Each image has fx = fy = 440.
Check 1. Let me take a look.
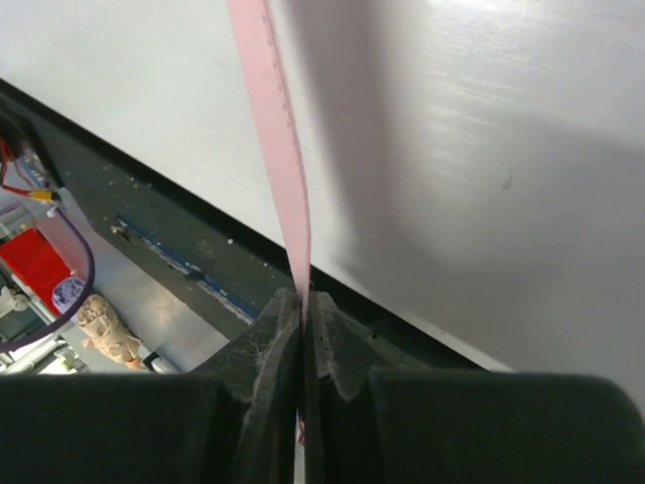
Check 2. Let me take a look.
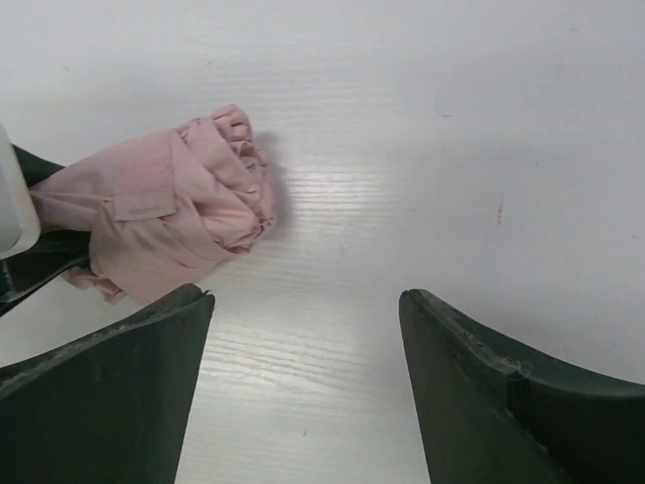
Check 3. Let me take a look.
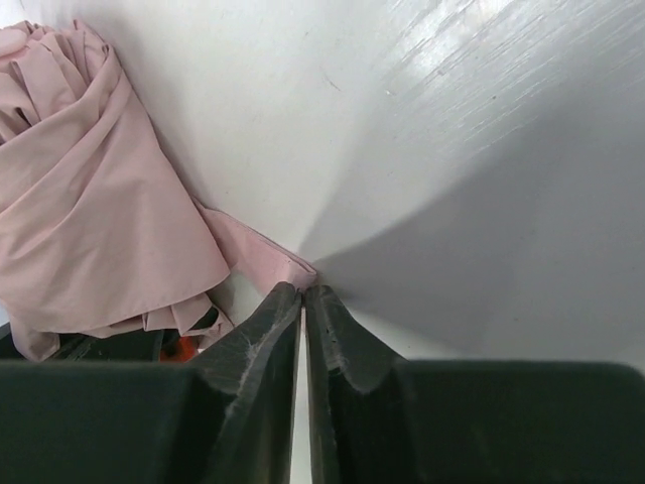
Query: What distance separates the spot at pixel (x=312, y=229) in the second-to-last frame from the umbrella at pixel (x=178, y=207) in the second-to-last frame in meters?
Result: 0.087 meters
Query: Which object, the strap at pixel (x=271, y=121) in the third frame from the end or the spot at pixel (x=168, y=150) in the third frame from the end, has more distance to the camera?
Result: The spot at pixel (x=168, y=150) in the third frame from the end
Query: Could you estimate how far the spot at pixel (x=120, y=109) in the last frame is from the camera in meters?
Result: 0.143 meters
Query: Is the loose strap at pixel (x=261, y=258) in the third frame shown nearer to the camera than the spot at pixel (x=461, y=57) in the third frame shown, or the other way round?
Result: The spot at pixel (x=461, y=57) in the third frame shown
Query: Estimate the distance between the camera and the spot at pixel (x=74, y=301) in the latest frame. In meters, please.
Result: 0.143 meters
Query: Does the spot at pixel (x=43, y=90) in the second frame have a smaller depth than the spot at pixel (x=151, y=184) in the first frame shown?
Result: No
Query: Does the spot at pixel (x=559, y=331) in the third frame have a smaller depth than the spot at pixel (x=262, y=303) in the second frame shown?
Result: Yes
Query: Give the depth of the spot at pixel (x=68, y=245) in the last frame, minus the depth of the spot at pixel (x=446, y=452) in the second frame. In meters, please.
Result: 0.032 meters
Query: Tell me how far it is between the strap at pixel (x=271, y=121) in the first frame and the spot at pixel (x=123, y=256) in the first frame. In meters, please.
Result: 0.355 meters
